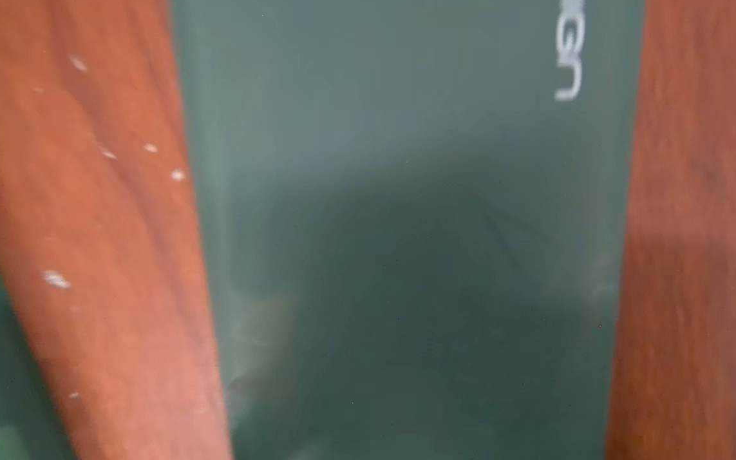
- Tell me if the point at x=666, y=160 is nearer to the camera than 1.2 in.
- no
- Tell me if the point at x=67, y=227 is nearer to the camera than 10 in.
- yes
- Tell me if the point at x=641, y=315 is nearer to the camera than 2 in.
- no
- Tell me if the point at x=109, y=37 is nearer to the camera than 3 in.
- no
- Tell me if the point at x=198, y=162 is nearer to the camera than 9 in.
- yes
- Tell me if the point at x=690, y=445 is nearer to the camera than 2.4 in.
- no
